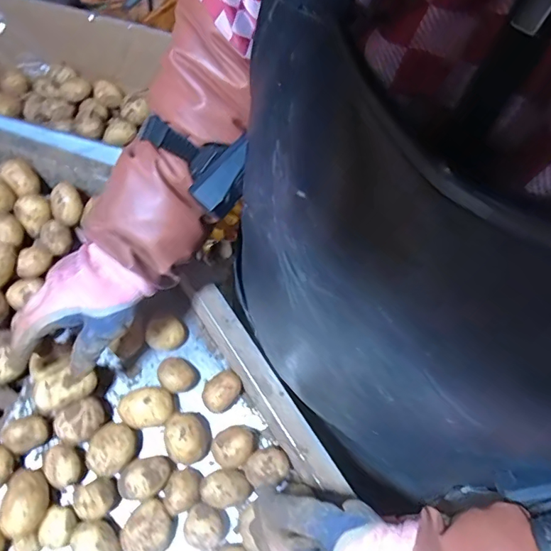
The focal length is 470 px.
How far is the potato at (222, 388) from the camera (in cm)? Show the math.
Endpoints: (205, 406), (239, 376)
Real size ≈ 4.9 cm
Size in pixels = √((239 − 205)² + (406 − 376)²) = 45 px
Depth = focal length × real size ÷ size in pixels = 470 × 4.9 ÷ 45 = 51.2 cm
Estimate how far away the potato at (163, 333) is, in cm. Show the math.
Endpoints: (145, 333), (187, 333)
Real size ≈ 4.9 cm
Size in pixels = 187 − 145 = 42 px
Depth = focal length × real size ÷ size in pixels = 470 × 4.9 ÷ 42 = 54.8 cm
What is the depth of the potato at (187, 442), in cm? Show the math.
Endpoints: (187, 412), (187, 465)
Real size ≈ 5.5 cm
Size in pixels = 465 − 412 = 53 px
Depth = focal length × real size ÷ size in pixels = 470 × 5.5 ÷ 53 = 48.8 cm
